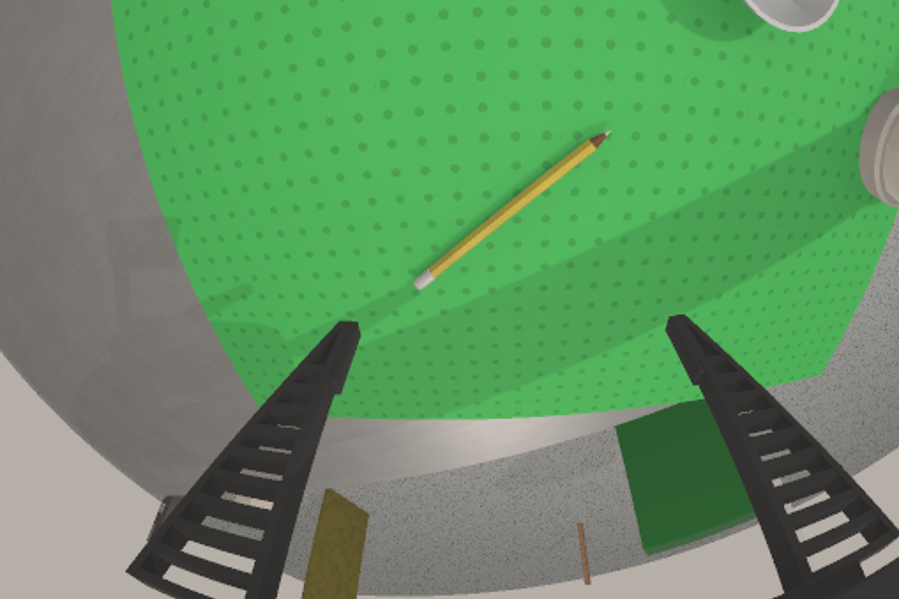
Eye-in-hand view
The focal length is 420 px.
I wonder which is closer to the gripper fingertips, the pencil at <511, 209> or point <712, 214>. The pencil at <511, 209>.
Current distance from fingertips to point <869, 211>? Roughly 31.4 centimetres.
